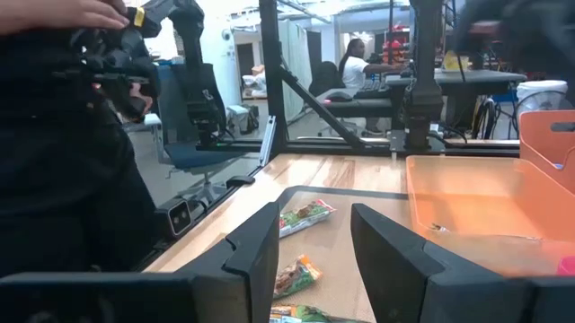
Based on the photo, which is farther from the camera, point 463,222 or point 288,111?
point 288,111

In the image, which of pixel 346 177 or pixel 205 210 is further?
pixel 346 177

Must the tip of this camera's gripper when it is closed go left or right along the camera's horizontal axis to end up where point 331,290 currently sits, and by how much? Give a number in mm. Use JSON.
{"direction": "right", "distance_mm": 37}

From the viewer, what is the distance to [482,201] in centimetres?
48.3

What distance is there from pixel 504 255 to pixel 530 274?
0.090 ft

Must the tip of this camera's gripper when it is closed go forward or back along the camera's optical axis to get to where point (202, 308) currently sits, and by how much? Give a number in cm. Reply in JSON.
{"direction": "back", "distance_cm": 7.2}

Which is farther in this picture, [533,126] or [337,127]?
[337,127]

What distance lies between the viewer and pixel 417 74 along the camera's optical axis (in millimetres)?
644

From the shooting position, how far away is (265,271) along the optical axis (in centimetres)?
7.5

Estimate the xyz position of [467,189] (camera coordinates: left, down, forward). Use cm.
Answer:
(-31.6, 4.8, 51.0)

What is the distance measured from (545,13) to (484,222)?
0.280m

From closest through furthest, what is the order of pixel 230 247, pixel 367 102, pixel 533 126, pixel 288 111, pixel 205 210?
pixel 230 247
pixel 205 210
pixel 533 126
pixel 288 111
pixel 367 102

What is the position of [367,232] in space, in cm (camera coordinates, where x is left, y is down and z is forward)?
(-2.4, 2.2, 8.9)

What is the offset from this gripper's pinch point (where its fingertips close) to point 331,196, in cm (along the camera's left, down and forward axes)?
(-7.0, 4.5, 42.9)

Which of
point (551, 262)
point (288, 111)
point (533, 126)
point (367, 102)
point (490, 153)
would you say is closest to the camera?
point (551, 262)

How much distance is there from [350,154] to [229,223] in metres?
0.404

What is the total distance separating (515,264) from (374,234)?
294 mm

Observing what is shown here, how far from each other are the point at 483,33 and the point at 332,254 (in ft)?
1.005

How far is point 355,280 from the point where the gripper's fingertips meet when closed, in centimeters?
25.8

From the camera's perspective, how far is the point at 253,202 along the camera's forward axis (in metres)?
0.541

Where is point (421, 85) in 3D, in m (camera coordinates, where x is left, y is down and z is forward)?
(-0.297, -0.172, 0.646)

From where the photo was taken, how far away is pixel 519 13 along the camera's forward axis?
278mm

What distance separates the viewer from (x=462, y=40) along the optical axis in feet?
1.066

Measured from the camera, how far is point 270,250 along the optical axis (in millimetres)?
83

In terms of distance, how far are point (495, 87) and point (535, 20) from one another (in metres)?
0.895

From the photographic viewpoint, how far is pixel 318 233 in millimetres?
427

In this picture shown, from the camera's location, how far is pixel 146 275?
36 mm
